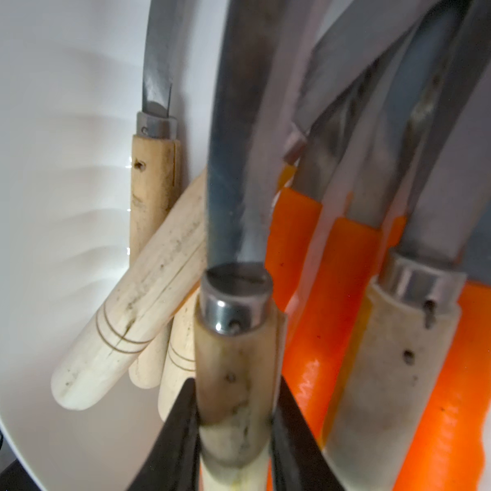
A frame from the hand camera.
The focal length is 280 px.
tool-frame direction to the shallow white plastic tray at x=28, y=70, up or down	Up
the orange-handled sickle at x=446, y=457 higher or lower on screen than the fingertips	Lower
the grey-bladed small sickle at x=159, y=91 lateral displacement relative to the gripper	Left 3.2 cm
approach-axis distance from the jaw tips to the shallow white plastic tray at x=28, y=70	4.5 cm
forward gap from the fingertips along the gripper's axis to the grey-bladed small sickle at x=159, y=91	6.3 cm
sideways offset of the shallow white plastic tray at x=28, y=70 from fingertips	Left 7.2 cm
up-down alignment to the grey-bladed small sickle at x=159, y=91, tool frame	Up 8.7 cm
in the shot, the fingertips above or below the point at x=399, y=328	Below
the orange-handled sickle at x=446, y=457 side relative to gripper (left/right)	Right
